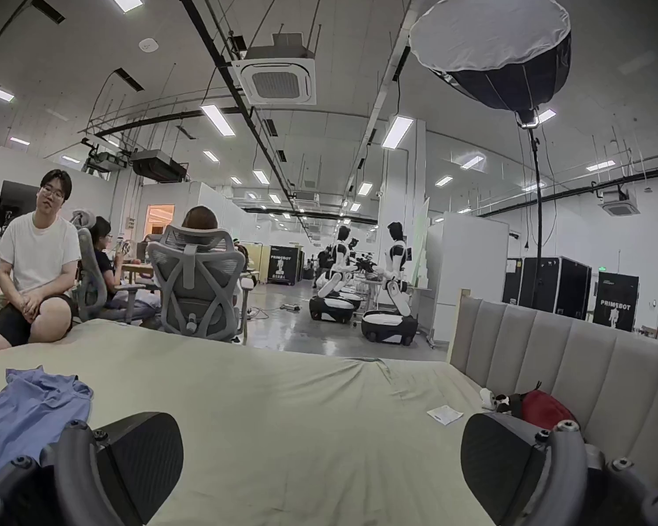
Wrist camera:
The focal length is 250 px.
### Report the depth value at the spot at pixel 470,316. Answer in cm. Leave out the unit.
99.6

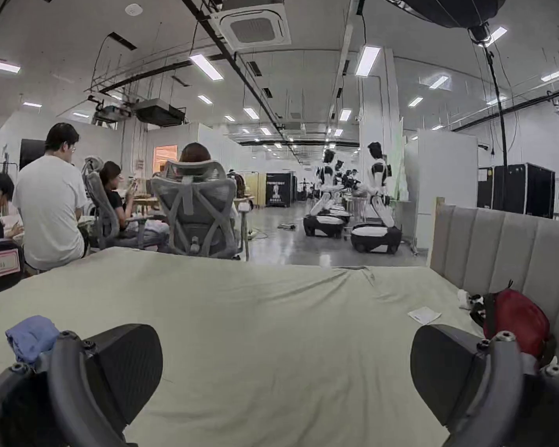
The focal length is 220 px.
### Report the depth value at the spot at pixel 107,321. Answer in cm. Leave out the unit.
51.6

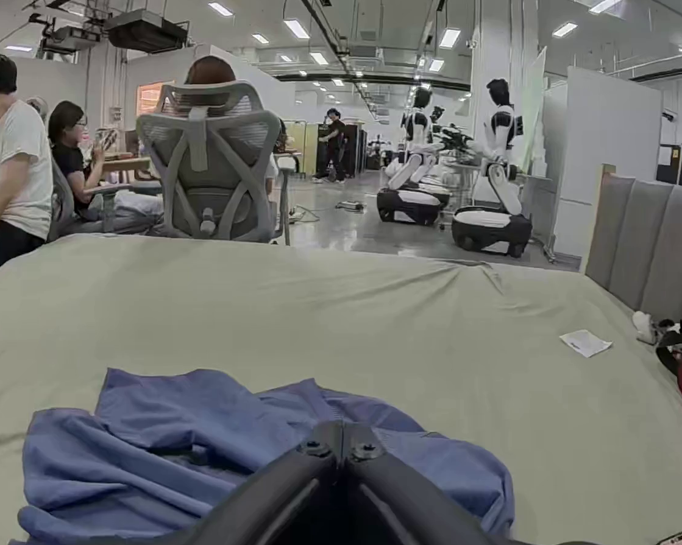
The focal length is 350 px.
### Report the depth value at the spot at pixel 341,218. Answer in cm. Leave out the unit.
388.3

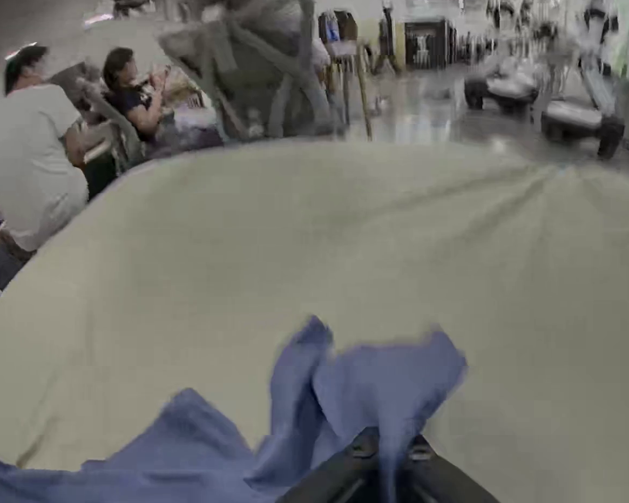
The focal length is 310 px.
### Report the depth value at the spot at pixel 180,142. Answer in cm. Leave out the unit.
154.2

